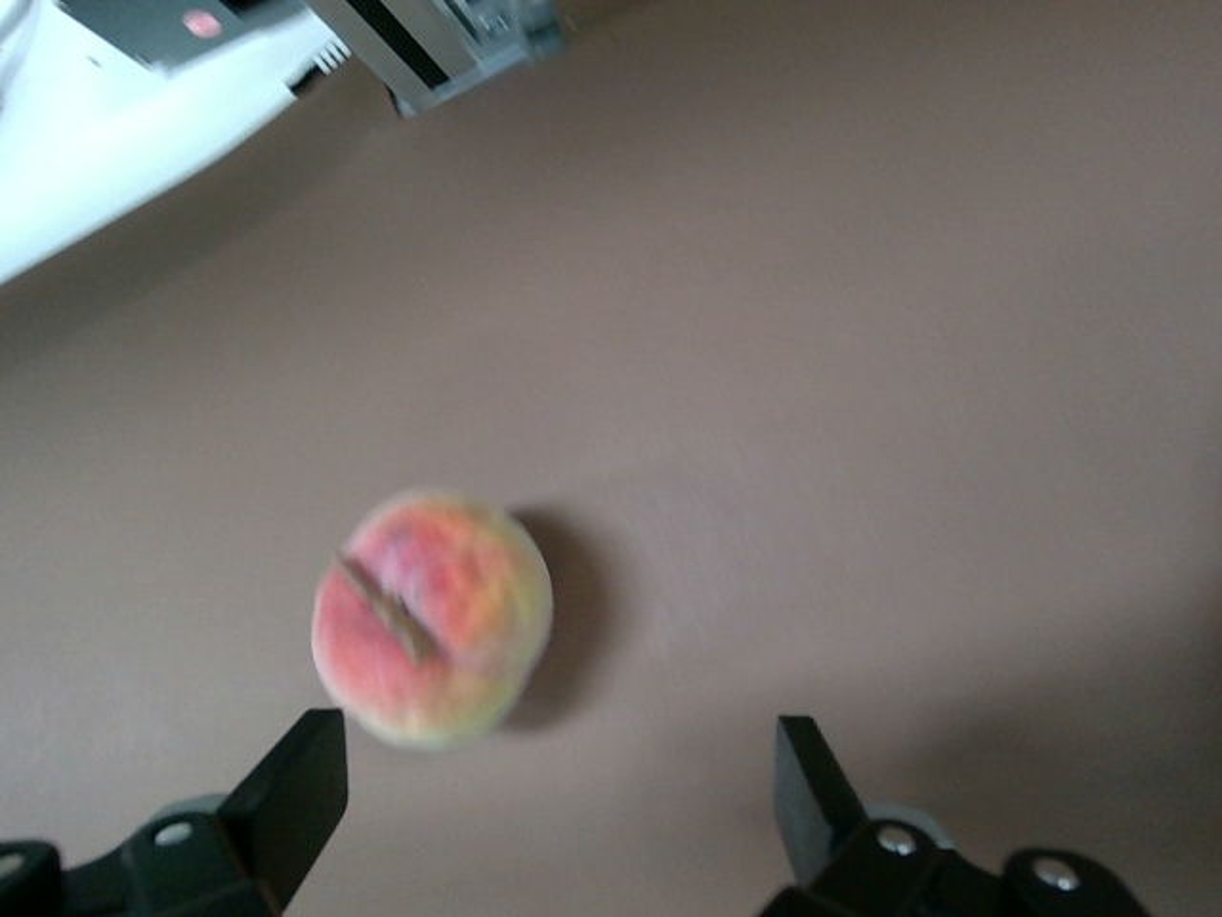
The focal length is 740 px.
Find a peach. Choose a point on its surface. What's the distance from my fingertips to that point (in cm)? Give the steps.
Where the fingertips would meet: pixel (567, 730), depth ≈ 16.4 cm
Peach: pixel (434, 597), depth ≈ 21.9 cm
Forward = object depth - fingertip depth = 21.9 - 16.4 = 5.5 cm
Right of the fingertips ≈ -4.3 cm
Down from the fingertips ≈ -2.0 cm
Total distance = √(forward² + right² + down²) = √(5.5² + (-4.3)² + (-2.0)²) = 7.3 cm
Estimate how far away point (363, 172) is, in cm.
34.8
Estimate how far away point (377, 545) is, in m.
0.231
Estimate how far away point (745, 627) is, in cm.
24.8
